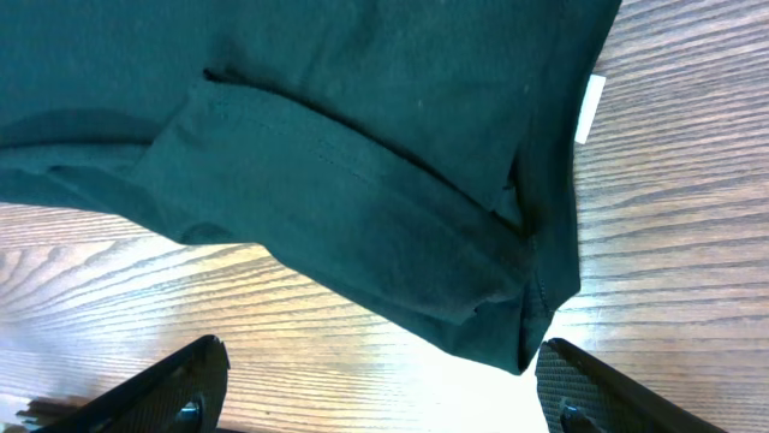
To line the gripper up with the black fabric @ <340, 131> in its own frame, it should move 20 millimetres to the left and 30 millimetres up.
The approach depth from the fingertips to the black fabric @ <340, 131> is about 114 millimetres.
